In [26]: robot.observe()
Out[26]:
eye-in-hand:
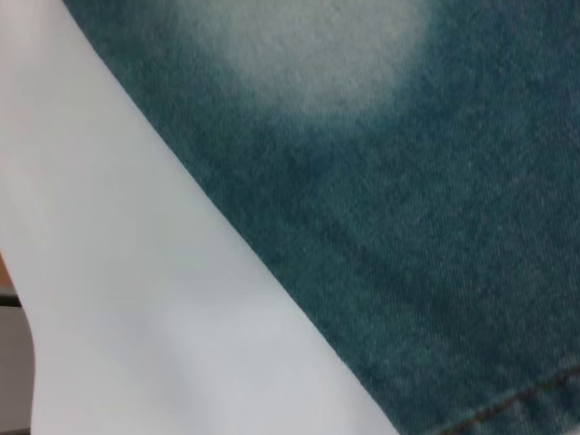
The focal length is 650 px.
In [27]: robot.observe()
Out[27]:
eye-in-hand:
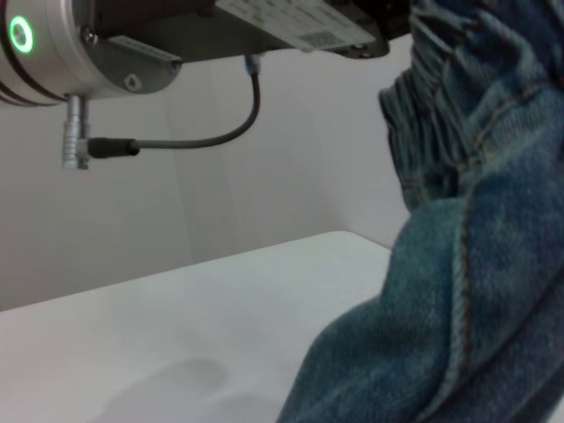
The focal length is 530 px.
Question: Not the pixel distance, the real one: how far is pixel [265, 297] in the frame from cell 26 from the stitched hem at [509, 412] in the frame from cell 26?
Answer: 4 inches

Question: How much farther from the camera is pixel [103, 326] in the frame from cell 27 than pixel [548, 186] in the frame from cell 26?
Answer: 13 inches

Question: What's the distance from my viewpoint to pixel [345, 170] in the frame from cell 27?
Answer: 28 inches

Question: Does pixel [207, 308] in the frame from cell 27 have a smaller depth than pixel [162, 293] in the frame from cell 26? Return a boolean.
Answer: false

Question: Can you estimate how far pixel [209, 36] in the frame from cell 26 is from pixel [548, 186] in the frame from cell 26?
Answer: 6 inches

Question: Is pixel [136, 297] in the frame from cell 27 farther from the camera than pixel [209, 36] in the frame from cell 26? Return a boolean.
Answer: true

